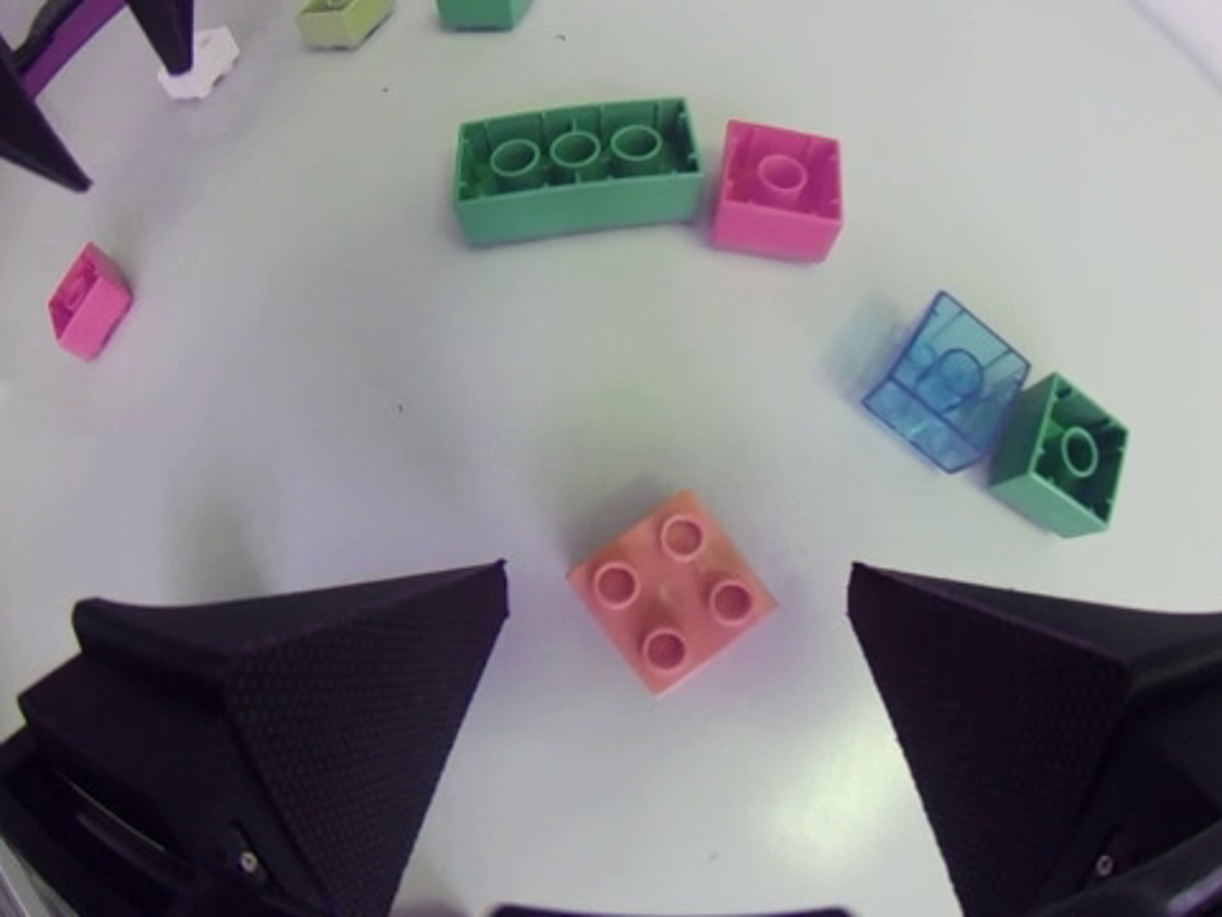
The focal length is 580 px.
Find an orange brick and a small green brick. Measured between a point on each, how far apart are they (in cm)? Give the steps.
Orange brick: pixel (673, 592), depth ≈ 10.9 cm
Small green brick: pixel (1062, 457), depth ≈ 12.4 cm
Gap across the image ≈ 10.1 cm
Depth gap = 12.4 − 10.9 = 1.5 cm
Distance = √(gap across the image² + depth gap²) = √(10.1² + 1.5²) = 10.2 cm
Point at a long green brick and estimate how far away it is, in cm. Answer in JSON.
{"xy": [574, 174], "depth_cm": 13.7}
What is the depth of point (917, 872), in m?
0.111
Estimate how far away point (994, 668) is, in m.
0.064
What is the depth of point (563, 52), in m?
0.175
